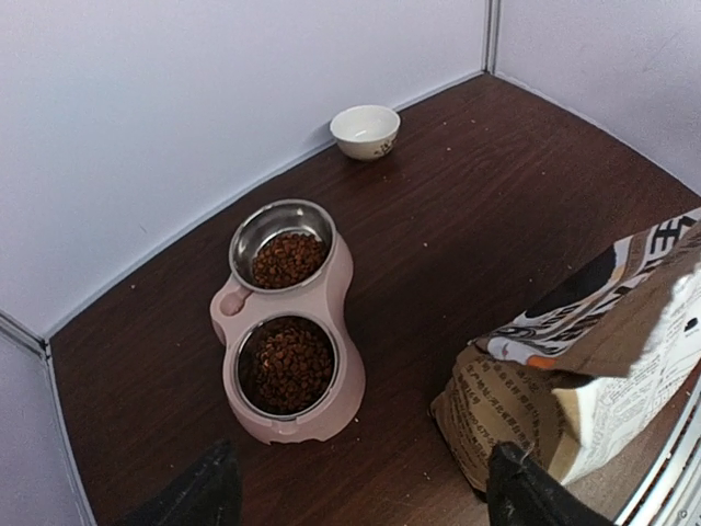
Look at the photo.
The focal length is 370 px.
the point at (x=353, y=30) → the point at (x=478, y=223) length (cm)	40.5
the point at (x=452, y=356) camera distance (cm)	40.8
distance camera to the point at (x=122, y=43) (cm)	35.1
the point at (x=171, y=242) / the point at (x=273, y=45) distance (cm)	36.4
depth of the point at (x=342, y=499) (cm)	33.1
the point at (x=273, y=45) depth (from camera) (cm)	49.4
